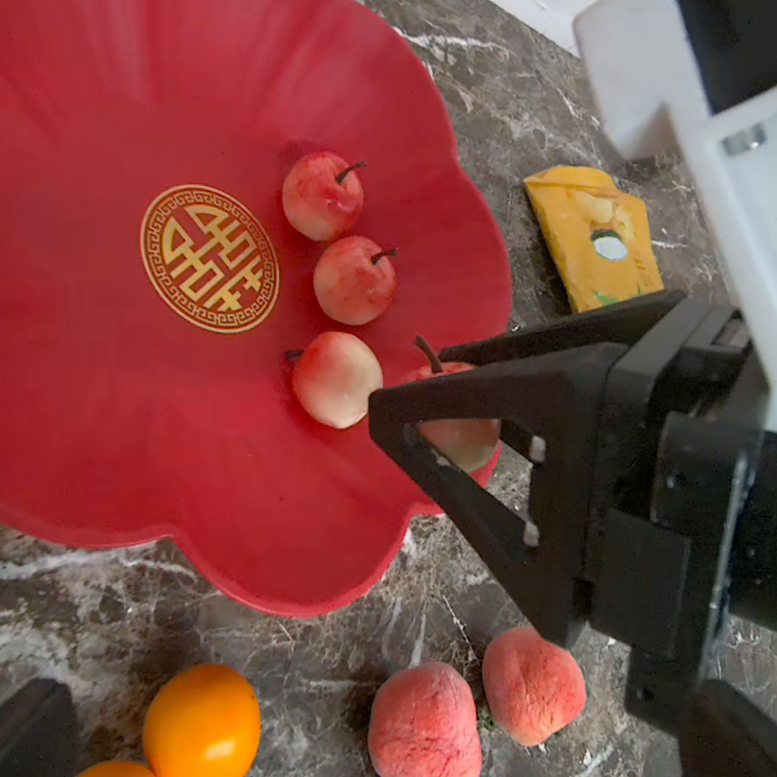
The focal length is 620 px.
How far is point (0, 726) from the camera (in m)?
0.08
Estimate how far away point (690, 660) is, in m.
0.12
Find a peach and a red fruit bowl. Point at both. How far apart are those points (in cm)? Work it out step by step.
Peach: pixel (424, 745), depth: about 21.3 cm
Red fruit bowl: pixel (59, 72), depth: about 21.8 cm
Gap in the image plane: about 25.2 cm
Depth gap = 21.8 - 21.3 = 0.5 cm
Total distance = sqrt(gap in the image plane^2 + depth gap^2) = sqrt(25.2^2 + 0.5^2) = 25.2 cm
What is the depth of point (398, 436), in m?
0.18
